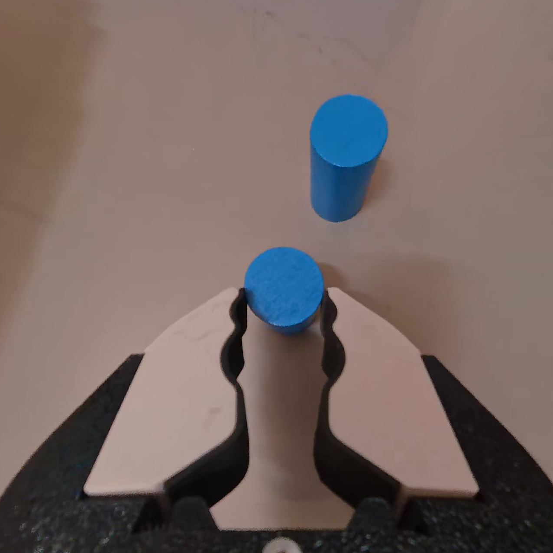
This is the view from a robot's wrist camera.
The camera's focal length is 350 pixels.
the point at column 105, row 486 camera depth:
0.06 metres.
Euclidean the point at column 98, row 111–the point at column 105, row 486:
0.23 metres.
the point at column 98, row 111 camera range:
0.22 metres.
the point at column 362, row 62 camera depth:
0.21 metres.
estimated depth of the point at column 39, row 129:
0.23 metres.
